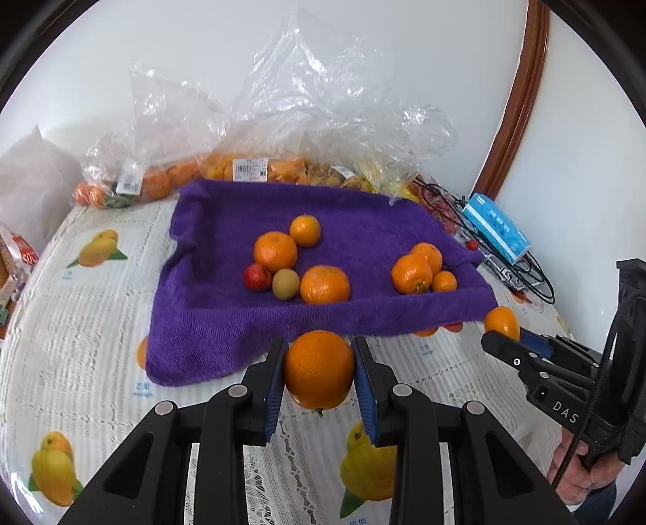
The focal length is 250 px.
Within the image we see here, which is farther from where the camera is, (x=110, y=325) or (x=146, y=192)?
(x=146, y=192)

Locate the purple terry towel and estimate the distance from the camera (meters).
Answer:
(226, 322), 0.149 meters

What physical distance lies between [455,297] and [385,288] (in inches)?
3.01

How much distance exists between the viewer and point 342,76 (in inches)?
9.46

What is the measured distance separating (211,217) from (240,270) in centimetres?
8.7

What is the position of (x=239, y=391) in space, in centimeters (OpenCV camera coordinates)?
(-2.7, 3.8, 7.5)

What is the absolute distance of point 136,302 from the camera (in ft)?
0.581

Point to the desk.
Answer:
[101,322]

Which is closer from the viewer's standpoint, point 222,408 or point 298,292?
point 222,408

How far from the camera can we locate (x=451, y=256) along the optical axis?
0.300 metres

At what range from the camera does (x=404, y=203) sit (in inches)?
14.83

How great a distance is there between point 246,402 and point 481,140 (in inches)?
30.90

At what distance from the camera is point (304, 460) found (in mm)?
129

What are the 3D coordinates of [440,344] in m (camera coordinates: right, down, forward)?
(0.124, 0.066, 0.226)

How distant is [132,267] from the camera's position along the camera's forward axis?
20.0 cm

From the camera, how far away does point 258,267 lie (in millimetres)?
206

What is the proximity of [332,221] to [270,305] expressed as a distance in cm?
17.1

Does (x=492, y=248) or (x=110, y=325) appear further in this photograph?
(x=492, y=248)

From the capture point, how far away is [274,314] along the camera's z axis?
6.39 inches
